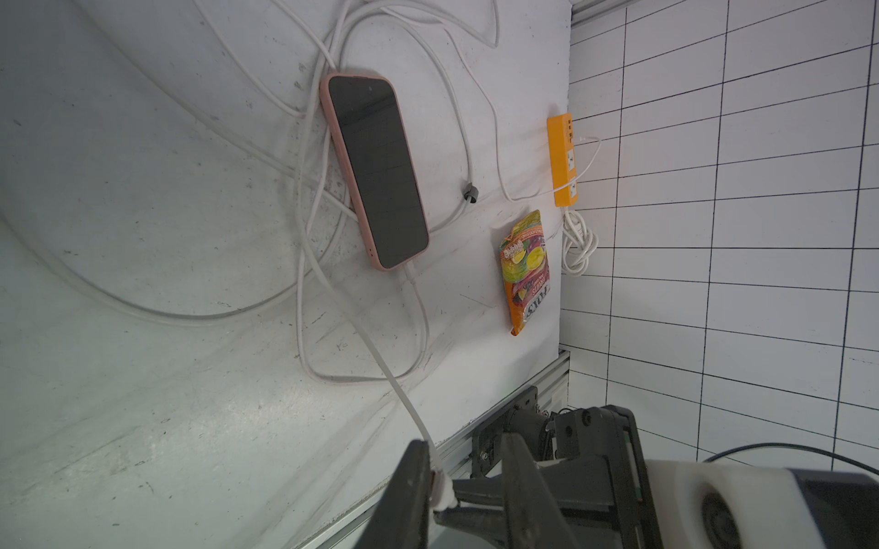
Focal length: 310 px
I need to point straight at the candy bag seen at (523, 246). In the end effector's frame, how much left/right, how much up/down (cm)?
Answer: right: 10.9cm and down: 8.7cm
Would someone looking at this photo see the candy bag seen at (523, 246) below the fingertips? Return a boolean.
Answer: false
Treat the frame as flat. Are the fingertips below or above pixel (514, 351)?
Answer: below
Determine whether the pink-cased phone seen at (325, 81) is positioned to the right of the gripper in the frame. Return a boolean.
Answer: false
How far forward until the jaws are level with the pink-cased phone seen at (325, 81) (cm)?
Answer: roughly 20.1cm
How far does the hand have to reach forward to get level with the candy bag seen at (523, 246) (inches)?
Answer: roughly 14.5in
